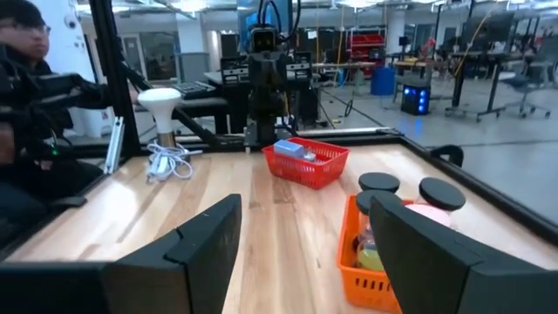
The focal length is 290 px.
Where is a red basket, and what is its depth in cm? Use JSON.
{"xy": [315, 174], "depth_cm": 53.0}
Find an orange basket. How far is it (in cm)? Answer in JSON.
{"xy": [367, 287], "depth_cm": 27.0}
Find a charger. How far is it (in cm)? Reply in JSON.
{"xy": [169, 158], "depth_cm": 63.1}
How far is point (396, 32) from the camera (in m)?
4.334
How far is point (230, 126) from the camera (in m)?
1.235
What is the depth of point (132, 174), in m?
0.633
